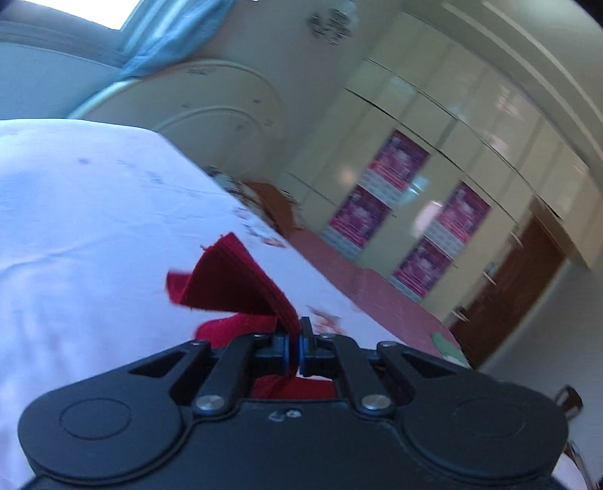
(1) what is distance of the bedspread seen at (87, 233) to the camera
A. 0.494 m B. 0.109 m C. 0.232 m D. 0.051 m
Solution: C
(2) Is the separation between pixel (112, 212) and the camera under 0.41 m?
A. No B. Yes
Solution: B
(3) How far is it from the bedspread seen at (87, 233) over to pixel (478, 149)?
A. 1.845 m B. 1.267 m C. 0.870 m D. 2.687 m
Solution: D
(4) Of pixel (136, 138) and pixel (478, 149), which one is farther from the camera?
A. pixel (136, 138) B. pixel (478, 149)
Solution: B
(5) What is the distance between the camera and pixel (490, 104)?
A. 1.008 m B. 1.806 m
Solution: B
